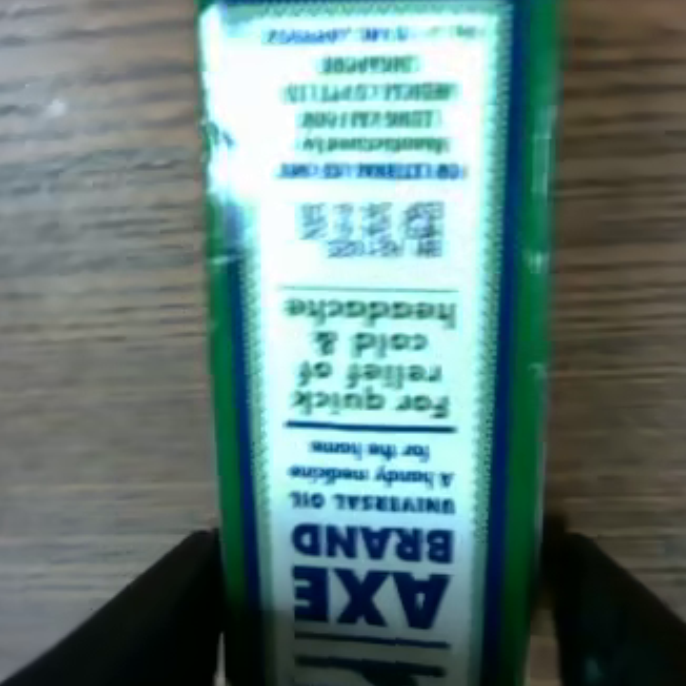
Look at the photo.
### Determine the length of the black-and-white barcode at (365, 230). Answer in centimeters.
1.4cm.

### How far back from the lens is the black-and-white barcode at (365, 230)?
A. 6.4cm B. 18.2cm C. 10.8cm D. 3.8cm
A. 6.4cm

